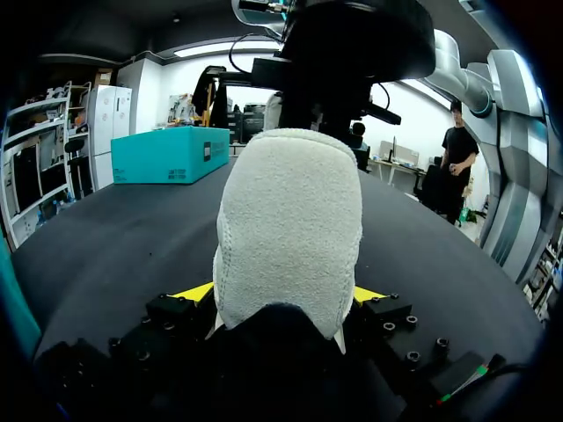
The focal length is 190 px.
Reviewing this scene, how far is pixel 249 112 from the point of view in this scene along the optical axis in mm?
2417

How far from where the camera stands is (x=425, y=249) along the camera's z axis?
0.22 meters

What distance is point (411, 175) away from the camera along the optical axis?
2905 millimetres

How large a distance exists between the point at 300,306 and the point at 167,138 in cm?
45.7

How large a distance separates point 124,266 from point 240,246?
0.552 ft

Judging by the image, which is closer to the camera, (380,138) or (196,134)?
(196,134)

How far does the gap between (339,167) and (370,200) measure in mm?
405

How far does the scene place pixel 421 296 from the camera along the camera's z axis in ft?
0.45

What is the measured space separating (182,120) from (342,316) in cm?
365.1

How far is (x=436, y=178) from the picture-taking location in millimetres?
2154

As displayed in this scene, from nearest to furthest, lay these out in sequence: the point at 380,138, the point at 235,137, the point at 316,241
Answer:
the point at 316,241 < the point at 235,137 < the point at 380,138

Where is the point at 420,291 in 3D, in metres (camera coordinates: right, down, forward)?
(0.147, 0.080, 0.143)

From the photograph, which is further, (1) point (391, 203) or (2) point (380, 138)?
(2) point (380, 138)

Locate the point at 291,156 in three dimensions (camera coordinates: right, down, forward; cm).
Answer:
(0.4, -2.1, 6.5)

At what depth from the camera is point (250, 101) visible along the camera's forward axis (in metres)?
2.62

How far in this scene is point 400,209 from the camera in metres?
0.38

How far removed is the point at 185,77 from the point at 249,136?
6.289 feet

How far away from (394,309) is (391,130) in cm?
377.6

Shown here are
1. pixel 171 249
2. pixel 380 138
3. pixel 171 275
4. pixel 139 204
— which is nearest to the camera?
pixel 171 275

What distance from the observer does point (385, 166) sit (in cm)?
278.4

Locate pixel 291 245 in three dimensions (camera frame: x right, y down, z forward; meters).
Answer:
(0.004, 0.010, 0.064)

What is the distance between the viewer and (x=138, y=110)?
2102mm

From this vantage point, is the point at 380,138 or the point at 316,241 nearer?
the point at 316,241
